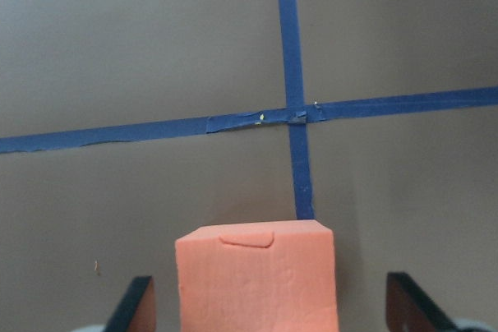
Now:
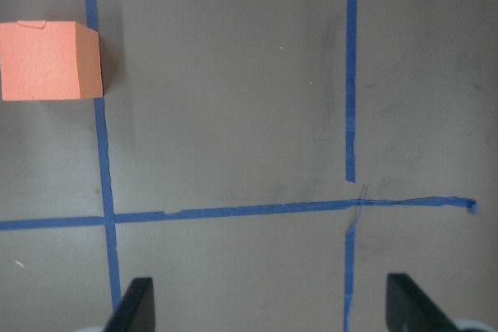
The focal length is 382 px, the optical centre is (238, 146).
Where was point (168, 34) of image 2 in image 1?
[438, 218]
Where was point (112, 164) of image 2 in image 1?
out of view
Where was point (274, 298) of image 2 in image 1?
out of view
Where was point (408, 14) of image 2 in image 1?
out of view
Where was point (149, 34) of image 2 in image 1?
[404, 218]
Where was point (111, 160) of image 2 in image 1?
out of view
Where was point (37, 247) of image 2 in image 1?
out of view
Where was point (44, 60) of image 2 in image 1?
[270, 313]
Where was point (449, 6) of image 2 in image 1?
out of view
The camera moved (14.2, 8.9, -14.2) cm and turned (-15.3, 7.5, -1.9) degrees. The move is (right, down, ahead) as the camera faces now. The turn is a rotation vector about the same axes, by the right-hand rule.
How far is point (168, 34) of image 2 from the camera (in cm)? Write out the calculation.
Same point in image 1: (438, 218)
Lens distortion: small
With the camera's turn undone = (438, 218) rotated by (15.3, -7.5, 1.9) degrees = (375, 119)
Parallax in x = 375 - 168 = 207 px
Pixels from centre = 375 - 238 = 137 px
Depth = (focal length * move right - pixels from centre * move ahead) / parallax = (382 * 14.2 - 137 * (-14.2)) / 207 = (5424.4 - (-1945.4)) / 207 = 7369.8 / 207 = 35.6 cm
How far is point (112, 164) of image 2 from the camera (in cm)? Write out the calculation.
Same point in image 1: out of view, so can't triangulate
Depth by eye ≈ 37.3 cm
